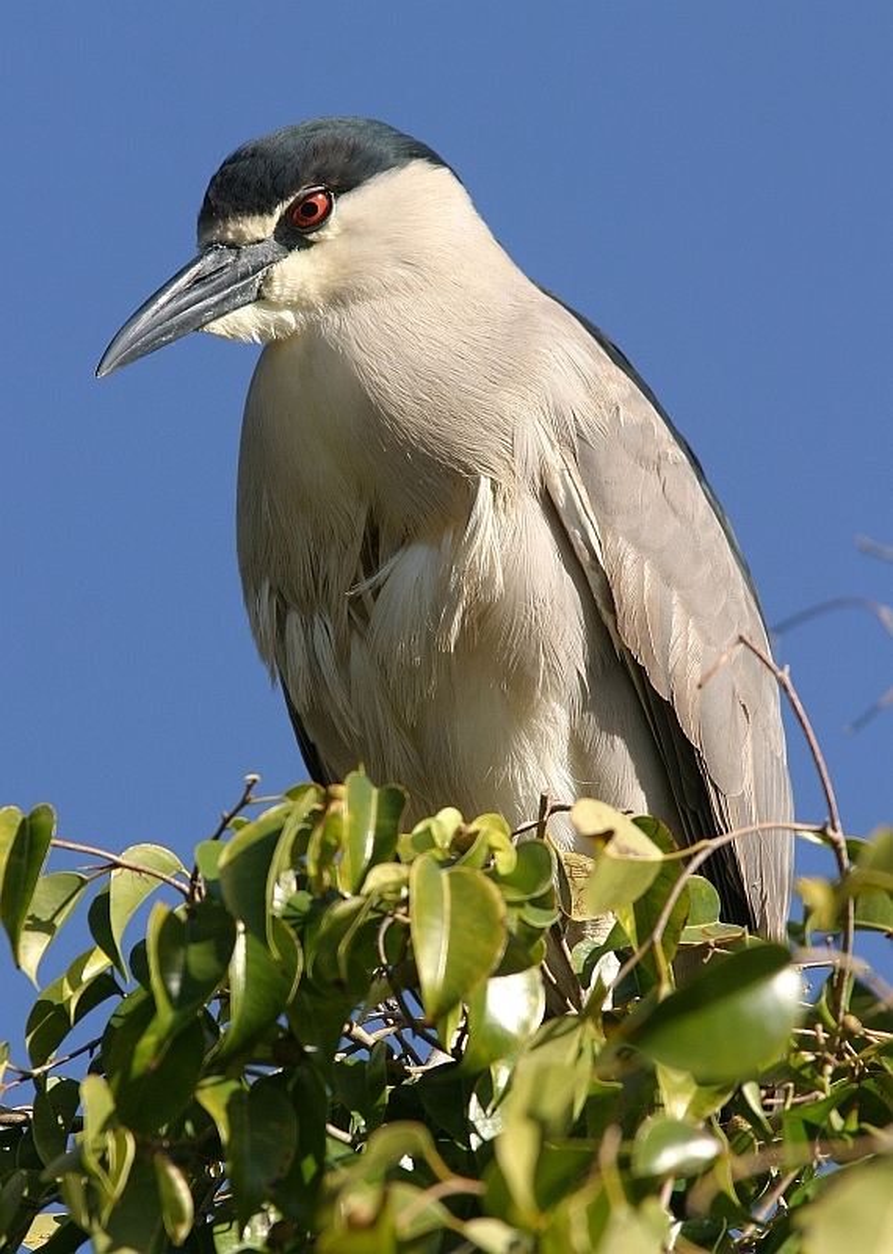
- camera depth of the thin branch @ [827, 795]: 76.5 centimetres
